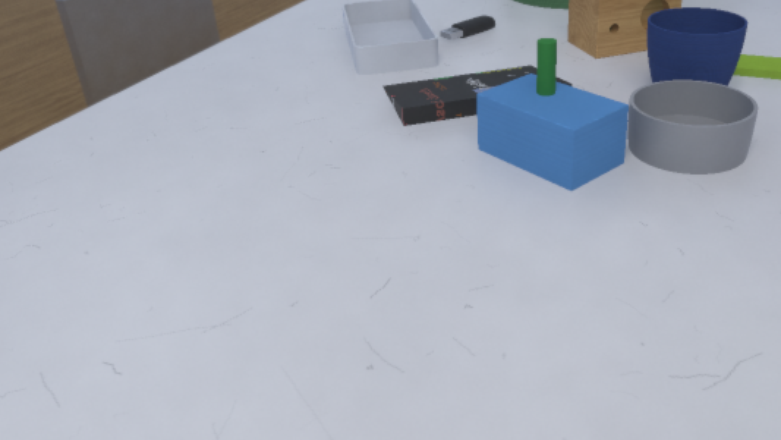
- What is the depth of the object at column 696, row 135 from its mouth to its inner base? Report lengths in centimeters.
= 1.8
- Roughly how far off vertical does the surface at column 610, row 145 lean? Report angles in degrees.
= 0
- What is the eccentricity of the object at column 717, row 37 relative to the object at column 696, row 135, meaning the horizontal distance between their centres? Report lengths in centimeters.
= 6.6
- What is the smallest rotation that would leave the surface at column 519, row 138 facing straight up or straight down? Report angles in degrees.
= 90
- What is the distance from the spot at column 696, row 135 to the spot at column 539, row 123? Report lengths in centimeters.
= 7.0
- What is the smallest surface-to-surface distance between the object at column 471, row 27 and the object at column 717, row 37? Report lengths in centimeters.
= 15.3
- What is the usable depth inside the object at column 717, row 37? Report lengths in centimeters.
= 4.2
